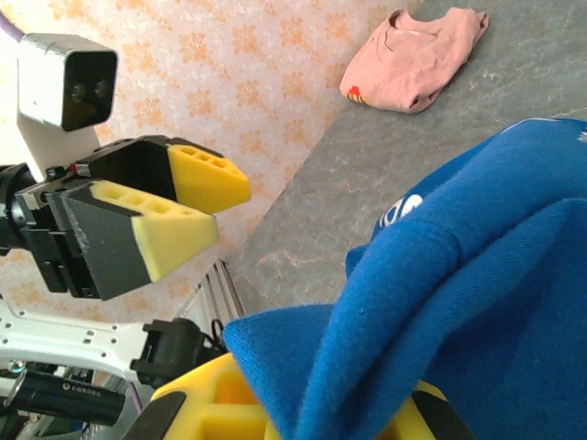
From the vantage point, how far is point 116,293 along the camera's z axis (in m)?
0.185

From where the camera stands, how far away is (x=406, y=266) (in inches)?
2.89

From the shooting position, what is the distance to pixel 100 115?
20.1 cm

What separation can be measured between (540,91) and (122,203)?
42.6 centimetres

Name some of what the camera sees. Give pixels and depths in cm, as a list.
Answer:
- t-shirt (459, 275): 7.8 cm

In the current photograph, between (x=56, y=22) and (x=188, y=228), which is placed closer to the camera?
(x=188, y=228)

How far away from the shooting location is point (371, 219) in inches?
19.11

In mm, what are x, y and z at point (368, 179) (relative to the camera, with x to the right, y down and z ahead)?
(106, -56, 534)

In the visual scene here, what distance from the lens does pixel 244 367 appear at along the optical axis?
2.75 inches

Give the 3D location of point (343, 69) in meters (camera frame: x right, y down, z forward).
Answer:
(0.096, -0.307, 0.742)

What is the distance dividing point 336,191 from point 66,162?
42.7 centimetres

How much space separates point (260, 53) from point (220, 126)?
0.158 m

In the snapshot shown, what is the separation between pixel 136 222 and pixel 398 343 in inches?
5.34

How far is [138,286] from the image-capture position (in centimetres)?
18.1

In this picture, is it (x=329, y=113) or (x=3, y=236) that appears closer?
(x=3, y=236)

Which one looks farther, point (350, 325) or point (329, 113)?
point (329, 113)

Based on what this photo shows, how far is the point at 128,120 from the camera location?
2.087 feet

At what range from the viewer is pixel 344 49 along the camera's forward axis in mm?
728
